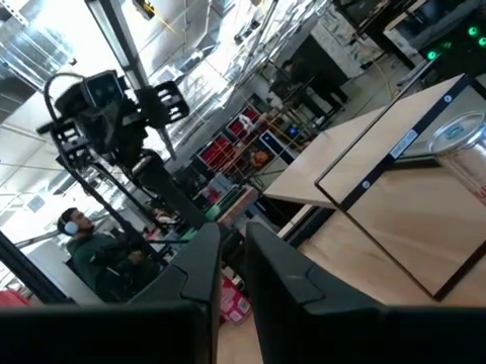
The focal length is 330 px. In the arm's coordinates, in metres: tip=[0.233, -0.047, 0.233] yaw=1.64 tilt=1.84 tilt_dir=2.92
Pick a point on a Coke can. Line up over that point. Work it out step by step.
Coke can: at (474, 148)
Where the gripper would land: below the picture
Offset right in the picture ≈ 0.191 m
Offset up in the picture ≈ 0.163 m
Picture right, in the arm's axes = (cos(yaw), sin(yaw)) = (cos(1.64), sin(1.64)) = (-0.069, 0.998)
Picture up, in the arm's axes = (-sin(yaw), cos(yaw)) = (-0.998, -0.069)
Move = offset right × picture right + offset up × picture up = 0.191 × (-0.069, 0.998) + 0.163 × (-0.998, -0.069) = (-0.176, 0.179) m
Target = tip + move = (0.233, -0.047) + (-0.176, 0.179) = (0.057, 0.132) m
Length of the move = √((-0.176)² + 0.179²) = 0.251 m
Lined up before the move (within 0.02 m)? 0.251 ≥ 0.02, so no
